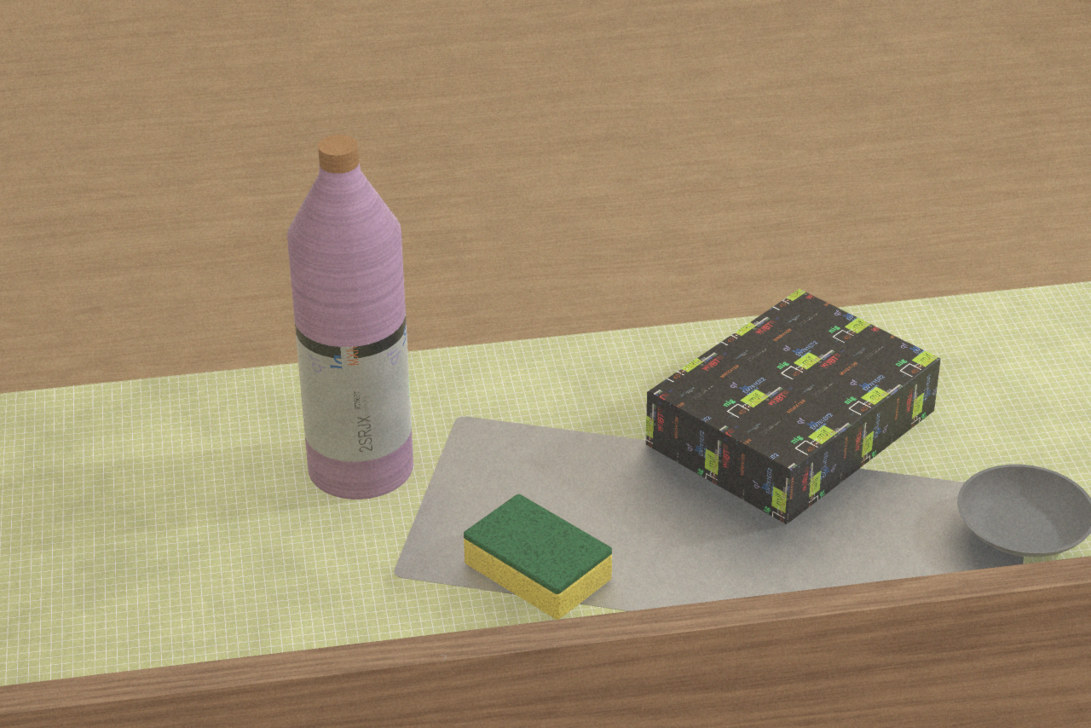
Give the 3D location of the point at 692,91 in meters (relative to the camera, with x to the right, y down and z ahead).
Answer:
(0.262, -0.486, 4.011)

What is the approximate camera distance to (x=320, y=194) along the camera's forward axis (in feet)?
5.571

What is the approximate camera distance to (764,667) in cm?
116.5

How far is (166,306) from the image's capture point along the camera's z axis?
3.488 m

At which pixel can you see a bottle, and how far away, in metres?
(350, 330), 1.738 metres

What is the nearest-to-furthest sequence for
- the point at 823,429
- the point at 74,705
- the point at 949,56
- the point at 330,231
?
1. the point at 74,705
2. the point at 330,231
3. the point at 823,429
4. the point at 949,56

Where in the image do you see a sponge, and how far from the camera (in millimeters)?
(538, 556), 1733 millimeters

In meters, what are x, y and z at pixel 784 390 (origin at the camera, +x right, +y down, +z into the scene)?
(0.198, 0.021, 1.859)

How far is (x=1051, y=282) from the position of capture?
3527 millimetres

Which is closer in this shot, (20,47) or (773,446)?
(773,446)

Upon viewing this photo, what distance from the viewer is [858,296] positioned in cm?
350.0

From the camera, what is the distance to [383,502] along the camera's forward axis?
183.7 centimetres

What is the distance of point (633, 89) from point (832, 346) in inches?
85.19

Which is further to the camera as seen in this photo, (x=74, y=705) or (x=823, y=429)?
(x=823, y=429)

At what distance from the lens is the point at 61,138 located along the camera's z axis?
389.4cm

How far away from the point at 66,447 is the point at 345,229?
0.365 meters

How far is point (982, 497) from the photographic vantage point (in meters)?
1.821

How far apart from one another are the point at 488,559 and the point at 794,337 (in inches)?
13.97

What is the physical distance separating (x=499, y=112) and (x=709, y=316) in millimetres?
705
